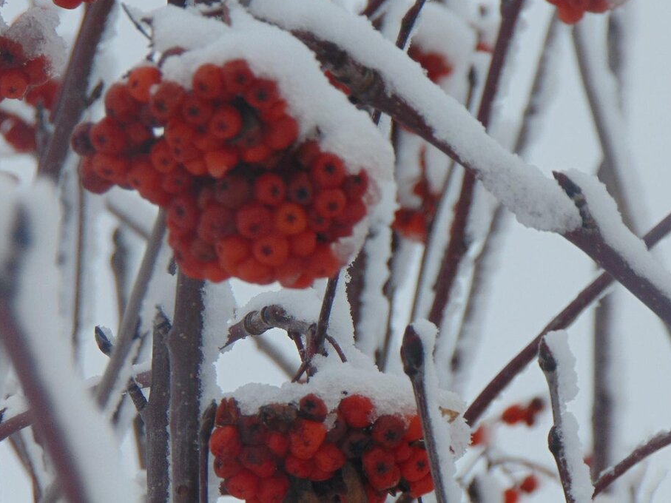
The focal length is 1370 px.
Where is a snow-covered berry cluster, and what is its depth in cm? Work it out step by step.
Position in the image: (226, 173)
Opposite edges: (106, 103), (338, 240)
Size in pixels = √((338 - 106)² + (240 - 103)²) = 269 px
Actual size ≈ 6.6 cm
Depth = focal length × actual size / size in pixels = 1370 × 6.6 / 269 = 33.6 cm
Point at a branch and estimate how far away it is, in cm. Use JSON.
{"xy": [94, 37], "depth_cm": 56.0}
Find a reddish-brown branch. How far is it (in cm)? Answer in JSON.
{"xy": [607, 278], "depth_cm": 42.7}
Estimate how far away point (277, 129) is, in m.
0.332
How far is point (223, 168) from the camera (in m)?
0.331
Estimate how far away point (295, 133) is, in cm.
33.4
